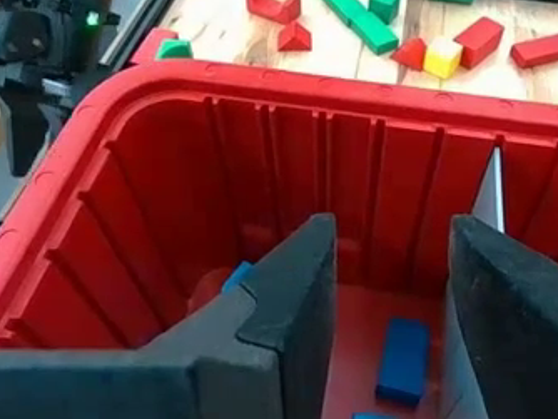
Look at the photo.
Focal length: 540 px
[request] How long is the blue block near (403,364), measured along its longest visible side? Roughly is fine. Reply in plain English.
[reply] At its longest, the blue block near (403,364) measures roughly 0.05 m.
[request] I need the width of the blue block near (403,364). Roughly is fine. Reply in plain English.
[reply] The true width of the blue block near (403,364) is 0.03 m.
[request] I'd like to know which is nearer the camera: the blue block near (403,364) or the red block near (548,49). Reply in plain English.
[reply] Checking the blue block near (403,364) against the red block near (548,49), the one with less depth is the blue block.
